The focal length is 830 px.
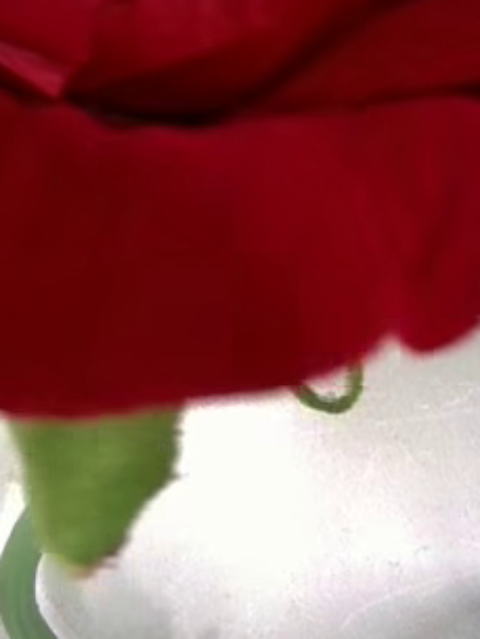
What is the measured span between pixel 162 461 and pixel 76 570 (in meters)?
0.017

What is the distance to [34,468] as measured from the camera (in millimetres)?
97

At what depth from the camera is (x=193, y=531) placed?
0.346 feet

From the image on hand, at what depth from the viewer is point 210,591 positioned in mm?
108

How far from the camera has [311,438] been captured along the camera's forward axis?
0.342 ft

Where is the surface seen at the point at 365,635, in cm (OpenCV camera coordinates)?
(1.7, 4.2, 11.4)

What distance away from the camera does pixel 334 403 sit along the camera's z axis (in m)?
0.103

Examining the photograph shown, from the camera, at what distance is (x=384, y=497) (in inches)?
4.25

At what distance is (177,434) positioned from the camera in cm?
10.1

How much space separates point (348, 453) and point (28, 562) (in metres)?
0.042

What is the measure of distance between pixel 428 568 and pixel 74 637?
47 millimetres

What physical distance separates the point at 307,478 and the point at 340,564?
0.044 feet

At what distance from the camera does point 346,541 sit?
10.9cm

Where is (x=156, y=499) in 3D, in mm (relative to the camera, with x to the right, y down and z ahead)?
(-10, 22, 103)

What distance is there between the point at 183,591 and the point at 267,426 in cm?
2.5

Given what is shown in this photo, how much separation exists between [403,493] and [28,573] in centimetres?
4.8

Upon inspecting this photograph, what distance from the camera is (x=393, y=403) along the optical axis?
0.342 ft

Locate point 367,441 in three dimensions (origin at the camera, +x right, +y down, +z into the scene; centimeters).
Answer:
(1.6, 1.5, 10.5)
